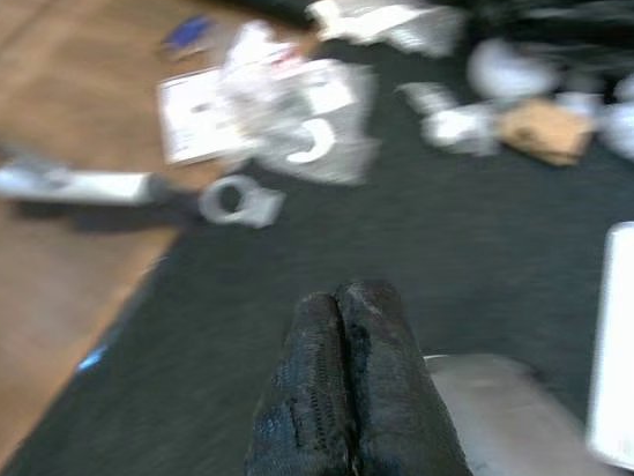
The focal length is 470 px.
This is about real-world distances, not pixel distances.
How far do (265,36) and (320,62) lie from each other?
85 millimetres

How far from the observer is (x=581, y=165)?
1.844ft

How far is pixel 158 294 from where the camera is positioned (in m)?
0.541

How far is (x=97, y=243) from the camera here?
0.572m

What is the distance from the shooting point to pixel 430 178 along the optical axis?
22.28 inches

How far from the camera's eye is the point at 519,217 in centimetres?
54.1

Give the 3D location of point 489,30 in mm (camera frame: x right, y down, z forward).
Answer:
(202, -243, 547)

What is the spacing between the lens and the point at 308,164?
0.577 metres

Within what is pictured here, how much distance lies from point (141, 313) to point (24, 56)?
0.482 m

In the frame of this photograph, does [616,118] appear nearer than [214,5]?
Yes

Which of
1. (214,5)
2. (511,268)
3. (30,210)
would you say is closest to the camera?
(511,268)

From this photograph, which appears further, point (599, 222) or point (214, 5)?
point (214, 5)

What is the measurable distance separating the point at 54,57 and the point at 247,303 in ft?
1.668

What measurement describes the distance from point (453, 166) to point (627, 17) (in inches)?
9.32

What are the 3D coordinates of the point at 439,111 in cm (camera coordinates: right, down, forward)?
(15.0, -15.5, 57.6)

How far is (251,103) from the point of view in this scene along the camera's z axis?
0.606 m

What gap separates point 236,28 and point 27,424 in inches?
22.54

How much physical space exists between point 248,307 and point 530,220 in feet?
1.098

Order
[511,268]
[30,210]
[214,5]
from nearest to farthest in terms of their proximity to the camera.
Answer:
[511,268], [30,210], [214,5]

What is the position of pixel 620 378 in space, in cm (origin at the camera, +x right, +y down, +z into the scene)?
(30.2, 13.9, 47.3)

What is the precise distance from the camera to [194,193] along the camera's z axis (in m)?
0.554

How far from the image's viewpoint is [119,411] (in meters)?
0.501

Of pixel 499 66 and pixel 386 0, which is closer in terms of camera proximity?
pixel 499 66
